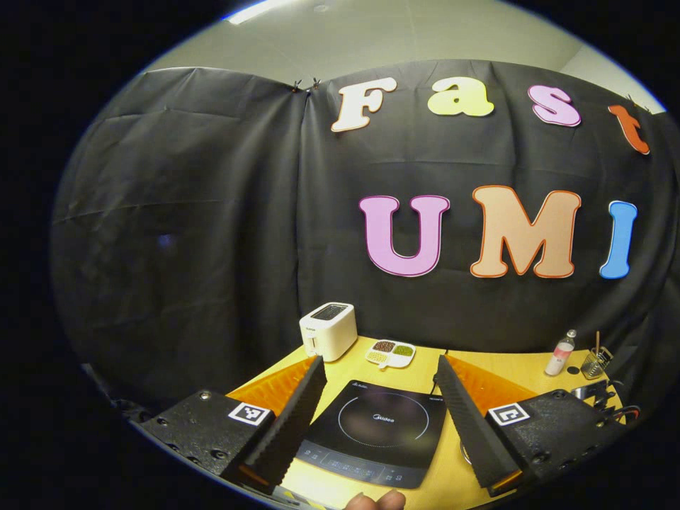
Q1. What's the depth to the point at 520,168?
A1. That's 42.5 cm.

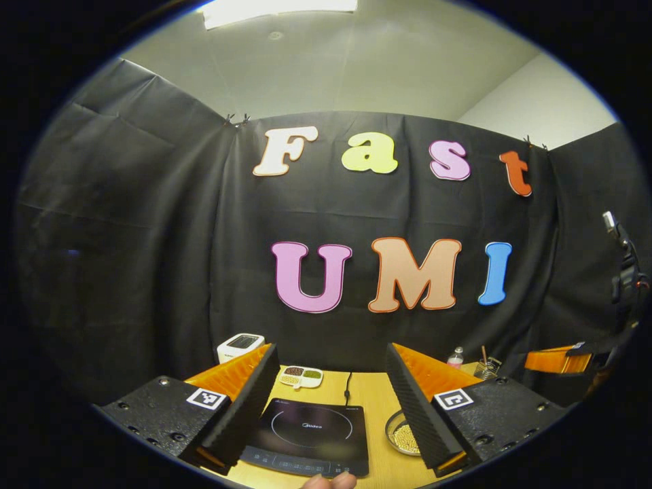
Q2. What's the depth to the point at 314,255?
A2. That's 73.3 cm.

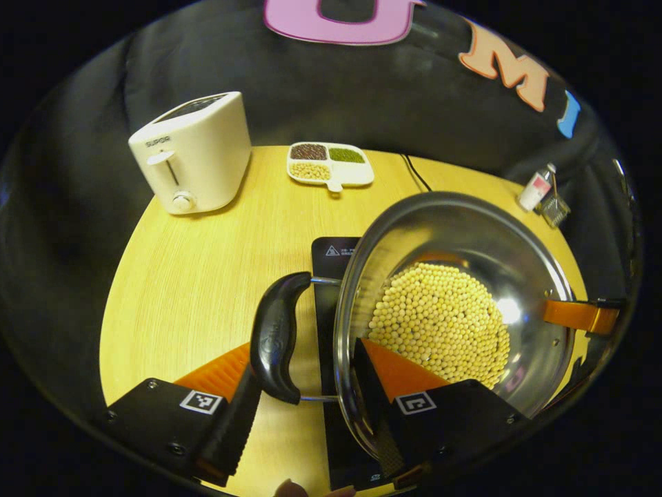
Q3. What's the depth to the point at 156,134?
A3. That's 13.8 cm.

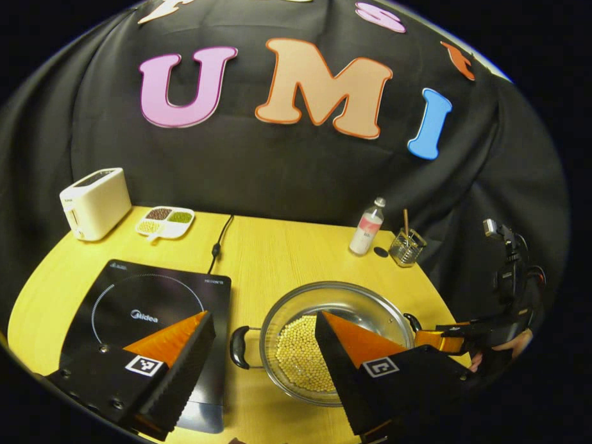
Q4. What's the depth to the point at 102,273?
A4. That's 21.8 cm.

